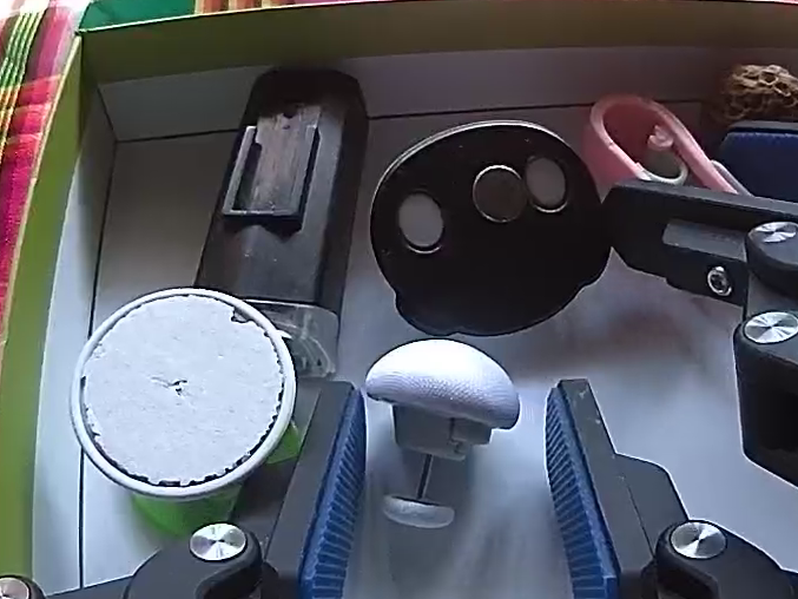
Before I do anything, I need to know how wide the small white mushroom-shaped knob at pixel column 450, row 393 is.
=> ~1.9 cm.
